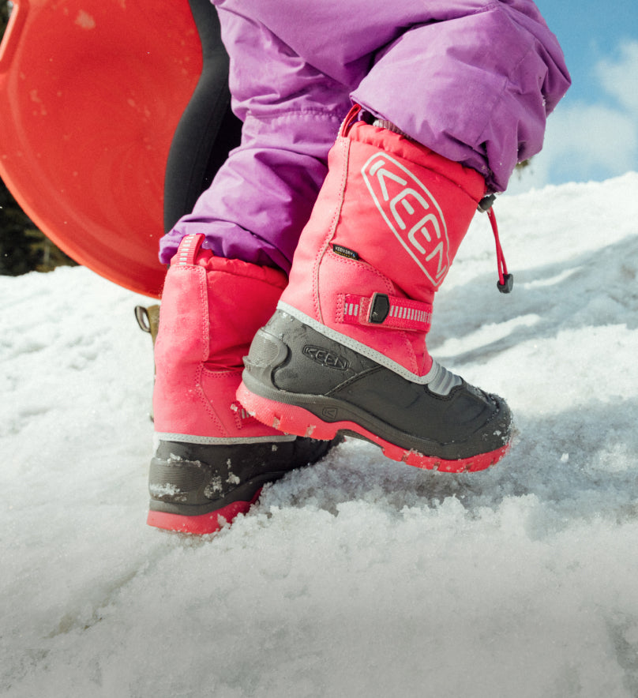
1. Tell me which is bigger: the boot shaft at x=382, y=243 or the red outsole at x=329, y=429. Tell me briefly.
In real life, the red outsole.
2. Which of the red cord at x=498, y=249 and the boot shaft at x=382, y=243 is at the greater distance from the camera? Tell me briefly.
The red cord is the farther one.
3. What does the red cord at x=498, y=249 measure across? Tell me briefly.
0.2 inches or so.
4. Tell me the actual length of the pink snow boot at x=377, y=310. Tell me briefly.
I'd say 9.3 inches.
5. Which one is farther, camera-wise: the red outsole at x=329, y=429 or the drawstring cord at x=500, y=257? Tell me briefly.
My answer is the drawstring cord.
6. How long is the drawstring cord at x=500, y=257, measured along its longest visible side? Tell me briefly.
3.4 inches end to end.
